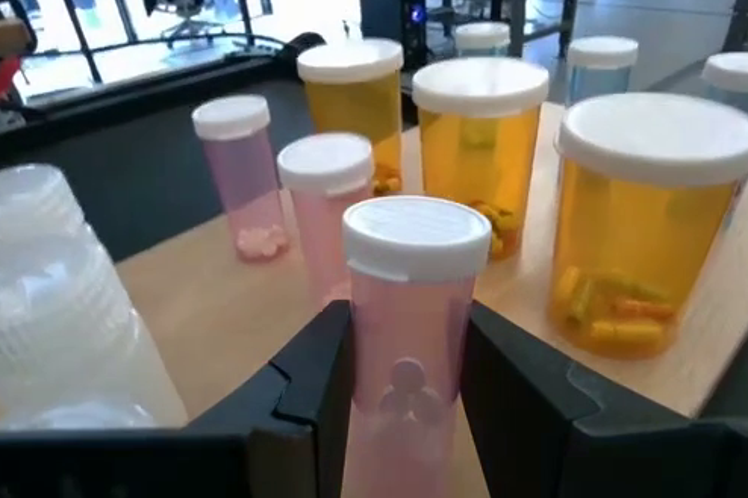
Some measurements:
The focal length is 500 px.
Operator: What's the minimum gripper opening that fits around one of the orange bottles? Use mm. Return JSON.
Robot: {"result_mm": 42}
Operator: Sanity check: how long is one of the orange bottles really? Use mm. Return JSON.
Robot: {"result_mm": 81}
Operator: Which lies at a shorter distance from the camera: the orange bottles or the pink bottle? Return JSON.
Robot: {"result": "pink bottle"}
